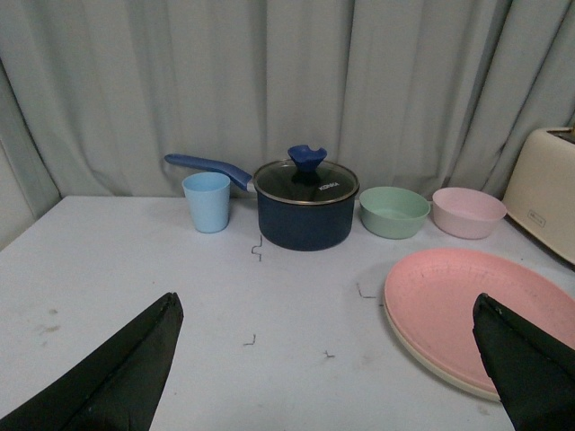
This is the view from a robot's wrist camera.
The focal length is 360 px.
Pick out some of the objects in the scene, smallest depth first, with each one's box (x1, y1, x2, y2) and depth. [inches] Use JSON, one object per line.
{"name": "pink plate", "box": [384, 249, 575, 400], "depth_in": 18.5}
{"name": "light blue cup", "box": [182, 172, 230, 233], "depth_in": 22.1}
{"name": "dark blue saucepan", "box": [164, 145, 359, 251], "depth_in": 23.0}
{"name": "cream toaster", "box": [503, 128, 575, 264], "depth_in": 23.1}
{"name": "gray curtain", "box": [0, 0, 575, 198], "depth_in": 23.2}
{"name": "gray curtain", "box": [0, 62, 59, 250], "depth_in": 24.2}
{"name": "green bowl", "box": [359, 187, 430, 239], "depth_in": 26.3}
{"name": "pink bowl", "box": [432, 188, 507, 239], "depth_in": 26.5}

